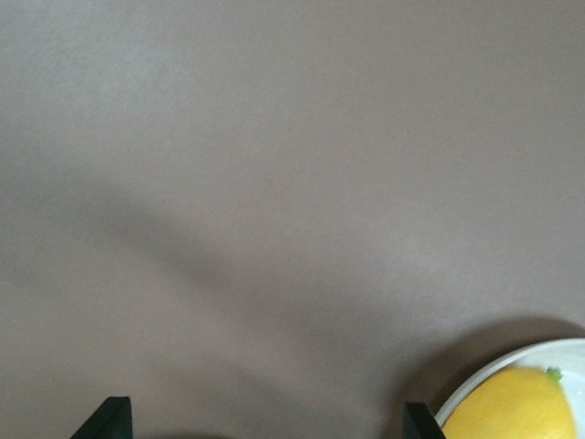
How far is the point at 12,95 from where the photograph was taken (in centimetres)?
24.0

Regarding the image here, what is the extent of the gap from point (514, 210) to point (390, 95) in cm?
10.6

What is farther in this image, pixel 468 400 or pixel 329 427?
pixel 329 427

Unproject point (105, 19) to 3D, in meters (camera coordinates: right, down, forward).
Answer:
(-0.097, -0.103, 0.244)

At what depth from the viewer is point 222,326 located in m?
0.266

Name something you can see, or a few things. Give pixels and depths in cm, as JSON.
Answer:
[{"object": "lemon", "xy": [514, 428], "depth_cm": 23.6}]

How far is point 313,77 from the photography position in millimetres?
261

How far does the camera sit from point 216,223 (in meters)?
0.260

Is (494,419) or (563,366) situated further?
(563,366)

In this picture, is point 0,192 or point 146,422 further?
point 146,422

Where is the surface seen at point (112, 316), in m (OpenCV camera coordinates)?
(-0.102, 0.055, 0.256)

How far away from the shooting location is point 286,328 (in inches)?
10.68

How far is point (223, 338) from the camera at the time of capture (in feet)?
0.875

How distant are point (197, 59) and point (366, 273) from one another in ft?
0.502

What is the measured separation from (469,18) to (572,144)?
0.101 meters

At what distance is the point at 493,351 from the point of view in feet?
0.957

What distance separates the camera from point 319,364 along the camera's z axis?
27.6cm

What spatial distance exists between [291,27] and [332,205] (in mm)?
100
